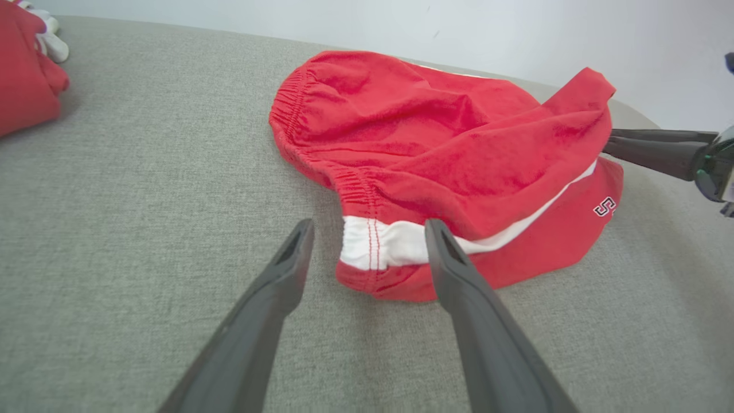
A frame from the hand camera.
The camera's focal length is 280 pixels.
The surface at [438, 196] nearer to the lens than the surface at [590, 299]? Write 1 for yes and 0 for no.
1
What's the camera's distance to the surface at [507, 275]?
16.4 cm
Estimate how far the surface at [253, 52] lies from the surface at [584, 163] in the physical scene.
28.9 cm
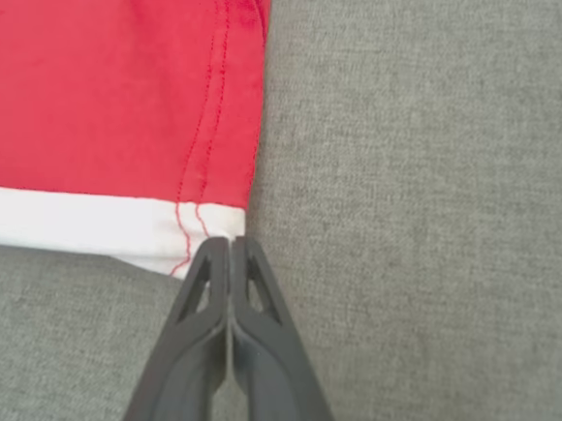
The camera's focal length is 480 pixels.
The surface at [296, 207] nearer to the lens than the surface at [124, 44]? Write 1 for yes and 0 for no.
1
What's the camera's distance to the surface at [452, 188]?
12.7 cm
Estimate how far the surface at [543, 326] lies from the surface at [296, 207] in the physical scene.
6.3 cm
